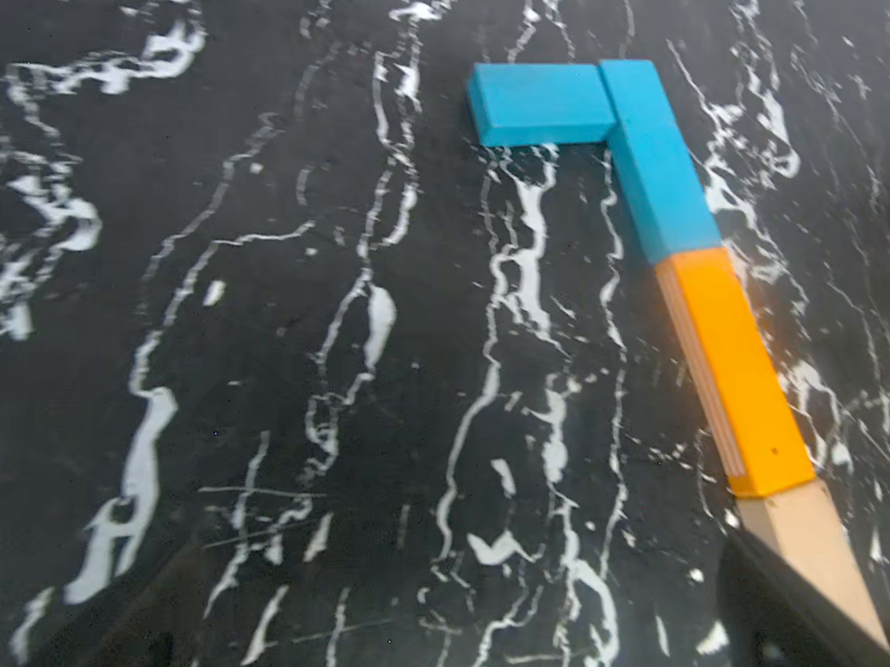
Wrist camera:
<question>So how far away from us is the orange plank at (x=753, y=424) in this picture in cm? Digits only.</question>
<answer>19.4</answer>
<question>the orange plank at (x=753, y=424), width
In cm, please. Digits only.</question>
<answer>3.1</answer>
